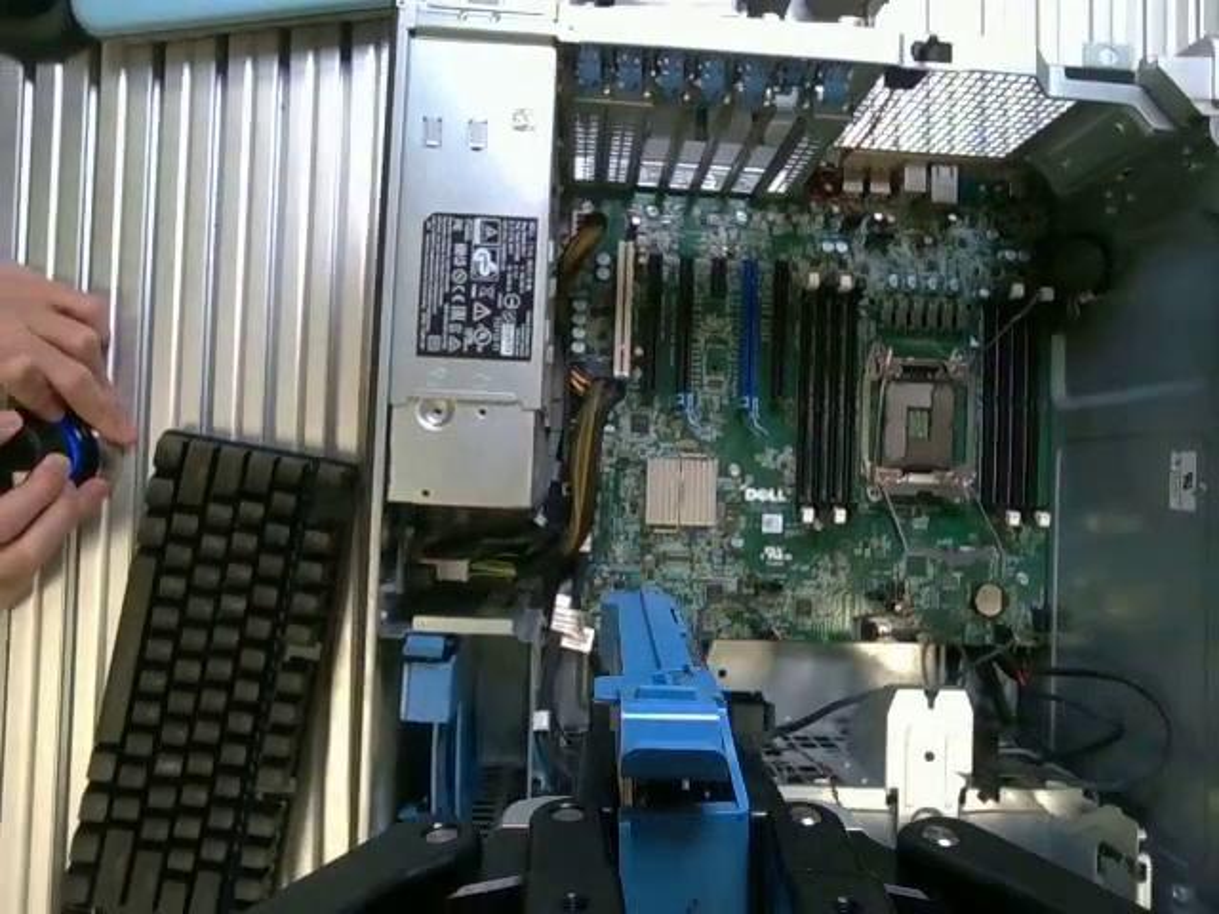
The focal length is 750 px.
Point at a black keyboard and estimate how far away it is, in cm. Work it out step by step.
Pixel: (231, 604)
Opposite edges: (111, 666), (308, 709)
Span in pixels = sqrt((308 - 111)^2 + (709 - 666)^2) = 202 px
Actual span ≈ 12.1 cm
Depth = focal length * actual span / span in pixels = 750 * 12.1 / 202 = 44.9 cm
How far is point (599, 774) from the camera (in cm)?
11.4
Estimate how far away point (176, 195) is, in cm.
49.2
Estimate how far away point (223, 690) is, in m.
0.453
